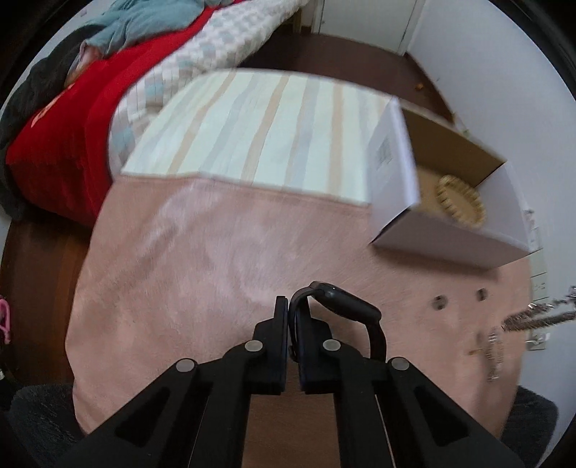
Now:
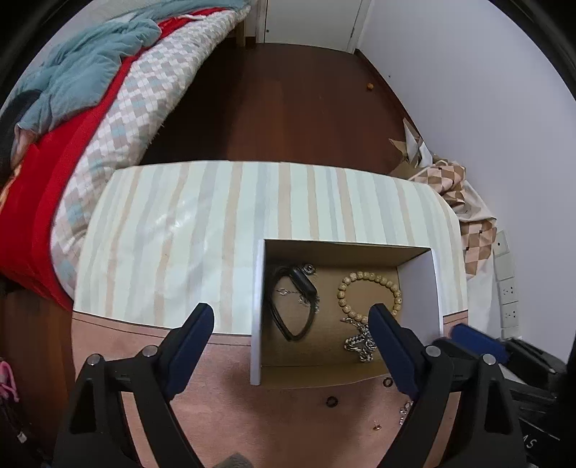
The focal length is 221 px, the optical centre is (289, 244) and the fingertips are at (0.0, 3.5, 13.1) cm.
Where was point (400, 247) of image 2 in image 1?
[484, 152]
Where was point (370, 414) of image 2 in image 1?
[467, 334]
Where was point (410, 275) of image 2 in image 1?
[490, 189]
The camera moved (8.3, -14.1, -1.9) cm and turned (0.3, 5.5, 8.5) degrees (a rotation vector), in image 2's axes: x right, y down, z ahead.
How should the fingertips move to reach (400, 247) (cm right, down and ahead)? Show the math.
In image 1: (484, 152)
Lens distortion: too large to triangulate
Estimated depth ≈ 19.6 cm
Right of the camera ≈ 10.7 cm
Down from the camera ≈ 0.2 cm
From the fingertips = (right, down, depth) - fingertips = (10.7, 0.2, 19.6) - (0.0, 3.5, 13.1) = (10.7, -3.3, 6.5) cm
Between the fingers? no
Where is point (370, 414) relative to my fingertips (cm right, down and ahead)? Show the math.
In image 1: (467, 334)
Lens distortion: too large to triangulate
Estimated depth ≈ 19.4 cm
Right of the camera ≈ 9.8 cm
Down from the camera ≈ 20.4 cm
From the fingertips = (right, down, depth) - fingertips = (9.8, 20.4, 19.4) - (0.0, 3.5, 13.1) = (9.8, 16.9, 6.3) cm
Between the fingers? no
